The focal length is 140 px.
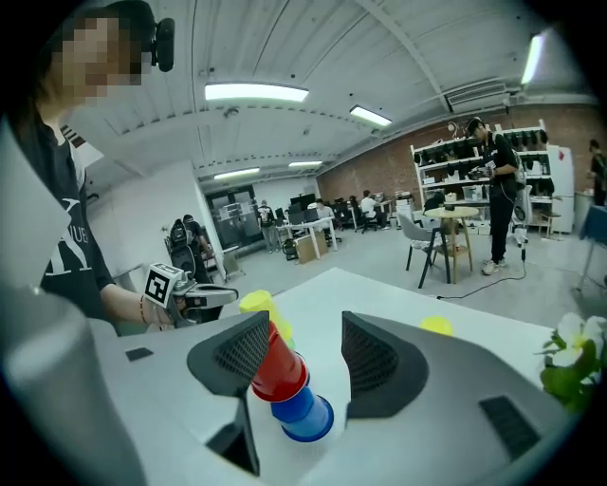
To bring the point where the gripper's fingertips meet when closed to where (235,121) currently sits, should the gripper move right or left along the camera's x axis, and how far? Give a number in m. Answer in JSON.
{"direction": "left", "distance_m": 1.161}

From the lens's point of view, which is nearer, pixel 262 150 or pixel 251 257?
pixel 262 150

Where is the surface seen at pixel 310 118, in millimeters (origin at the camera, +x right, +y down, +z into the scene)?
(140, -2525, 2381)

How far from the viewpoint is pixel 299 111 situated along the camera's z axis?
2104 mm

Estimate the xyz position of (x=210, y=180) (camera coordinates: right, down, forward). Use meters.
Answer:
(-2.869, -1.891, 3.754)

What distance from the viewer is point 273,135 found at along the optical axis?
2740 mm

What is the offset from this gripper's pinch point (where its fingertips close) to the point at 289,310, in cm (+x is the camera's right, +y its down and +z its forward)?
(-3.4, 14.7, 28.8)

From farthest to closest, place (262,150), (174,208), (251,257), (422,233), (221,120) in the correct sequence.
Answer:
1. (251,257)
2. (262,150)
3. (174,208)
4. (221,120)
5. (422,233)

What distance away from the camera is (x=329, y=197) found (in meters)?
6.196

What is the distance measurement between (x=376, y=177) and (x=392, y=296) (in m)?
4.902

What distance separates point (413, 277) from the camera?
4.751 feet

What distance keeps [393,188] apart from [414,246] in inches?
131.89

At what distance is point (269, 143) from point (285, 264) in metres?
2.937

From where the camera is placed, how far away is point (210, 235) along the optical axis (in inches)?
114.96

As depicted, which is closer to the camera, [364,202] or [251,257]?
[364,202]

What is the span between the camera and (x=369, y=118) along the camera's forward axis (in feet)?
6.744

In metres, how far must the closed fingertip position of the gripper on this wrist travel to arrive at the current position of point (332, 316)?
0.271

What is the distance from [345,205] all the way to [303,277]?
3284 mm

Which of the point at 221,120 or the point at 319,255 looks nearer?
the point at 221,120

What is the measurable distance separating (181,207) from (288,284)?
8.547ft

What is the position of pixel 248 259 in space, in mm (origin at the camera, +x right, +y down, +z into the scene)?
(-1767, 544, 4371)

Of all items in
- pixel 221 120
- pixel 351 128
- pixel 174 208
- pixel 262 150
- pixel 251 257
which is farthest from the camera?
pixel 251 257

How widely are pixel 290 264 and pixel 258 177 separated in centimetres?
351.8

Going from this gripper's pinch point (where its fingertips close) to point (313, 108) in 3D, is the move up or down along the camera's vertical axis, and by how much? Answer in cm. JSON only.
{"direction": "up", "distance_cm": 254.2}

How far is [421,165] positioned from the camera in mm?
2528

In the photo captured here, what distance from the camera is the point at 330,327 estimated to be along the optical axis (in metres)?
0.297

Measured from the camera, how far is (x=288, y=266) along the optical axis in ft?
9.791
